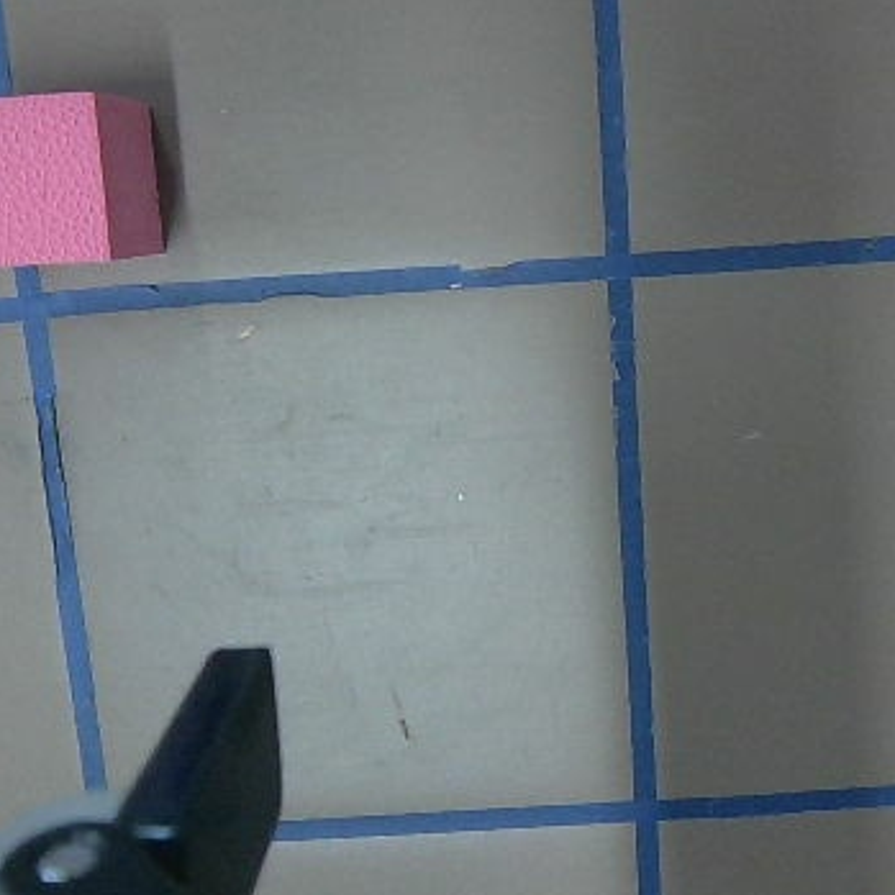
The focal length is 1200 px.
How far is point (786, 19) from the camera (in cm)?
46.5
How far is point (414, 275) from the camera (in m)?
0.48
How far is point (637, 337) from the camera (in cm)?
48.8
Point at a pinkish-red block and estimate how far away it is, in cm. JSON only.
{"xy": [47, 175], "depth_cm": 42.0}
